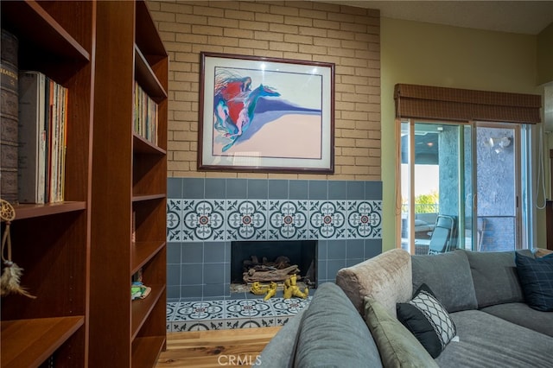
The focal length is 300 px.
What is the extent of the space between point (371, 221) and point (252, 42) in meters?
2.08

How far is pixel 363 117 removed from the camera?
9.85ft

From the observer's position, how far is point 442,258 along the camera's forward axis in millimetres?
2010

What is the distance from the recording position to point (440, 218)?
3.30 m

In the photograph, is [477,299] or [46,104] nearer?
[46,104]

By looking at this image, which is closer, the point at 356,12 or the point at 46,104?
the point at 46,104

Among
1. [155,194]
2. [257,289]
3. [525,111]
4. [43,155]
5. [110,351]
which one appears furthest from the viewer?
[525,111]

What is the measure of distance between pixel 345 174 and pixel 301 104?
811mm

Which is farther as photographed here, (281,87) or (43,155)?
(281,87)

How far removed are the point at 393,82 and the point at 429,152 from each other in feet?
2.83

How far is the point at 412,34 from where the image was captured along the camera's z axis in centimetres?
320

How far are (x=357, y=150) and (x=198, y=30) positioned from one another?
74.1 inches

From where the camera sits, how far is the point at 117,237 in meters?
1.23

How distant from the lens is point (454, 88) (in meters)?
3.23

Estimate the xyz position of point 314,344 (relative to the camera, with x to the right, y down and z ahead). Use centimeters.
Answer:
(10, 43, 79)

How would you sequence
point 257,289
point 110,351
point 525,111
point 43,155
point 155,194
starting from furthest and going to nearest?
point 525,111
point 257,289
point 155,194
point 110,351
point 43,155

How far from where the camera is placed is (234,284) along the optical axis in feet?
9.70

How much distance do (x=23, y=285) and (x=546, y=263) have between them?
2.85m

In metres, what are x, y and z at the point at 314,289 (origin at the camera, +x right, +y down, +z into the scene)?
(0.36, 1.02, 2.88)

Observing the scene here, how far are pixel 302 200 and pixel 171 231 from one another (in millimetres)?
1234

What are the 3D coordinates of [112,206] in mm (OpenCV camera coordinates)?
(-678, 91, 1230)

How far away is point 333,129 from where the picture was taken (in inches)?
115

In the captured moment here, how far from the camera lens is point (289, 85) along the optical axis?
2.85 metres
